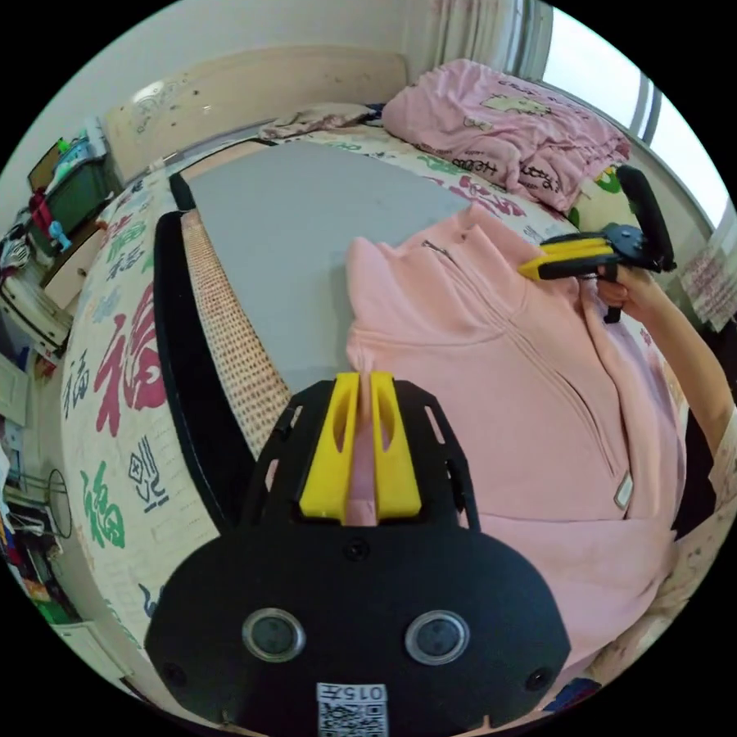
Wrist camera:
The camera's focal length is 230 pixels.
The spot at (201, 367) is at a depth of 252 millimeters.
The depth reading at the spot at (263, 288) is 320 millimeters.
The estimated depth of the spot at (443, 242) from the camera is 351 millimeters.
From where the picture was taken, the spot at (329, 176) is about 545 millimeters away.
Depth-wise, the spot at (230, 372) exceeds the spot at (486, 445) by 37 millimeters.
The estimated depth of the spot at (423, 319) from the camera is 279 millimeters.
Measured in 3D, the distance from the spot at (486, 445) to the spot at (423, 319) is 164 millimeters.
